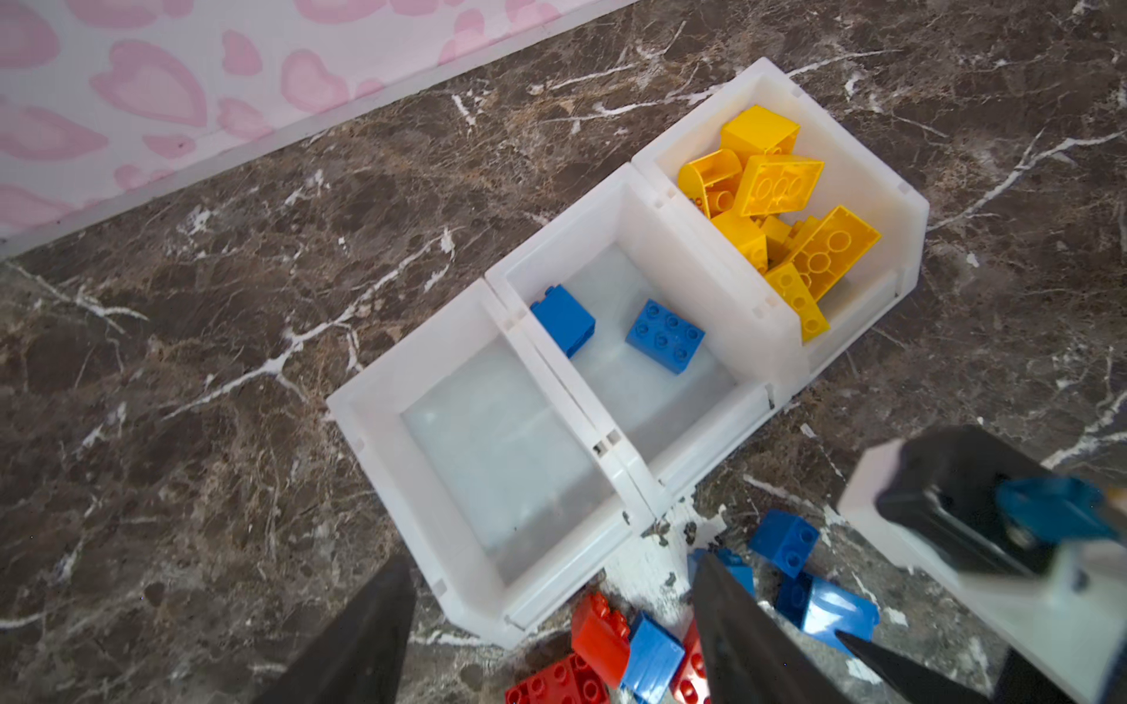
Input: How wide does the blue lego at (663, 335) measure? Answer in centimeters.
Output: 4.7cm.
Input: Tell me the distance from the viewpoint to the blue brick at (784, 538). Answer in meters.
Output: 0.242m.
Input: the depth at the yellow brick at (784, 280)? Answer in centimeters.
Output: 25.7cm.
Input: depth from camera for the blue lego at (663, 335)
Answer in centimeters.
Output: 28.9cm.
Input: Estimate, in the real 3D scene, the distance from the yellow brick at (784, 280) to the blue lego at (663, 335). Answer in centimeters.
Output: 8.4cm.
